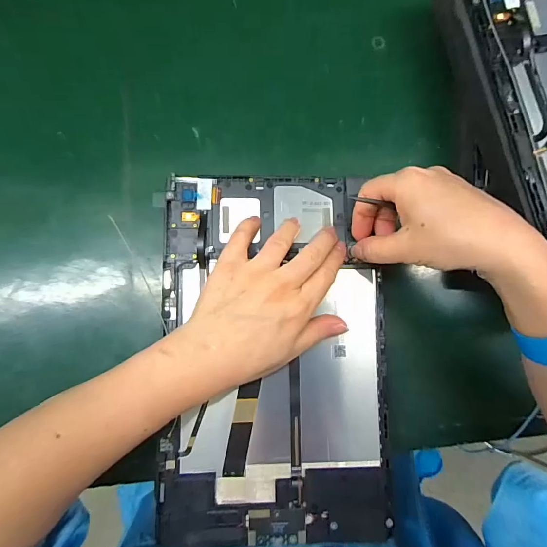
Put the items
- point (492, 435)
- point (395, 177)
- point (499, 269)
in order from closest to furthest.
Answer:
point (499, 269), point (395, 177), point (492, 435)

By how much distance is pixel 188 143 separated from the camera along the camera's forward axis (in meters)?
0.289

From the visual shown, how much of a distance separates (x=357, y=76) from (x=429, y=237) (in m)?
0.179

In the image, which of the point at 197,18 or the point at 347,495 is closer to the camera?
the point at 347,495

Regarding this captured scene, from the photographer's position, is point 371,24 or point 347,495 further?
point 371,24

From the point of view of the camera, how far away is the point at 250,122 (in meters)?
0.296

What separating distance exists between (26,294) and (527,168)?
1.167ft

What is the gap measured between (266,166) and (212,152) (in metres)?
0.043

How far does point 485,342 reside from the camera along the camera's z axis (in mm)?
272

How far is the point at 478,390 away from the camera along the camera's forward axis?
272 mm

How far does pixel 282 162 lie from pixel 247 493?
0.237m

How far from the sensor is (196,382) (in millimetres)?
199

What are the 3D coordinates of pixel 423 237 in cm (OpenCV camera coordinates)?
(8.2, -2.0, 20.1)

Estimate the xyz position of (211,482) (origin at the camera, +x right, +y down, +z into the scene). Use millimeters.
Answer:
(-40, 134, 235)

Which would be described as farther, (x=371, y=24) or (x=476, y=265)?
(x=371, y=24)

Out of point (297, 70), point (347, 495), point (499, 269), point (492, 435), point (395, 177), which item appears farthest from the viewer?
point (297, 70)

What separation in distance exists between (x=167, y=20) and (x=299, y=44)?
11.1 cm

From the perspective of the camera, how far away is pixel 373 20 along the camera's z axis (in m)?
0.308

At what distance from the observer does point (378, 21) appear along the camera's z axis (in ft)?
1.010

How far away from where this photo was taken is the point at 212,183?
258 millimetres

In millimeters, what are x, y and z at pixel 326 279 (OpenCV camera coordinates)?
(33, 4, 230)

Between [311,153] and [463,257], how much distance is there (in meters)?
0.153

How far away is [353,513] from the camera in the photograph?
23.4 centimetres
